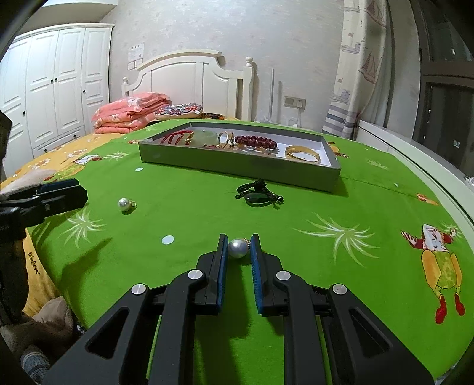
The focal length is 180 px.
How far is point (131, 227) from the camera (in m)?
0.14
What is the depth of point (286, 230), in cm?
15.0
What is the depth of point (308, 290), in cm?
6.3
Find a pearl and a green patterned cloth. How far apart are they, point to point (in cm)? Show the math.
Pearl: at (237, 248), depth ≈ 11.8 cm
Green patterned cloth: at (344, 237), depth ≈ 14.1 cm
Difference across the image ≈ 9.5 cm
Depth difference = 14.1 - 11.8 = 2.3 cm
Distance = sqrt(difference across the image^2 + depth difference^2) = sqrt(9.5^2 + 2.3^2) = 9.8 cm
